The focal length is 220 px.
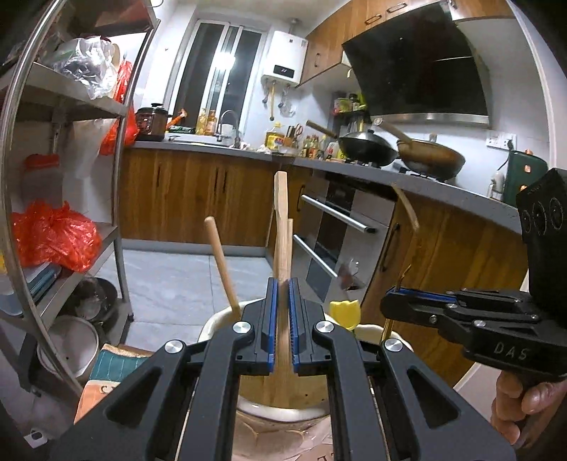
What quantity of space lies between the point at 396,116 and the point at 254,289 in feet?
4.66

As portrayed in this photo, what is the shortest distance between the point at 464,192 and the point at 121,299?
1.23 metres

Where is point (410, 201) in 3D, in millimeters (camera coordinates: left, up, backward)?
(-358, 85, -521)

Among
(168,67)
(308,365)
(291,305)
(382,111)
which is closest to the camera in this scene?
(308,365)

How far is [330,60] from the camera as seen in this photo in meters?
1.21

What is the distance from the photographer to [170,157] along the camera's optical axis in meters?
1.25

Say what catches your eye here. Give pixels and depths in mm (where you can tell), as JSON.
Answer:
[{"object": "cream ceramic utensil crock", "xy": [213, 323]}, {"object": "flat pale wooden spatula handle", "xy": [282, 227], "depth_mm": 135}, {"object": "round wooden stick", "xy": [222, 262]}]

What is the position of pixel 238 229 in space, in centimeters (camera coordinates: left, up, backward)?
(31.1, 2.6, -159.3)

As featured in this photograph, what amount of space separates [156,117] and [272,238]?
125.6 cm

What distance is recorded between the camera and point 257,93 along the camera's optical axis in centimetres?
175.9

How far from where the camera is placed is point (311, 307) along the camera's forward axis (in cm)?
9.7

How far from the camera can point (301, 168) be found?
3.952 ft

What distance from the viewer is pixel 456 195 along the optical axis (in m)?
0.36

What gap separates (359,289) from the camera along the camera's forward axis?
0.70m

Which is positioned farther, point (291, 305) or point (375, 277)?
point (375, 277)

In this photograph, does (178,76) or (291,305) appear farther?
(178,76)

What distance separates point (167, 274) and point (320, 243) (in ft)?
3.12

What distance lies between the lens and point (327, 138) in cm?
172.9
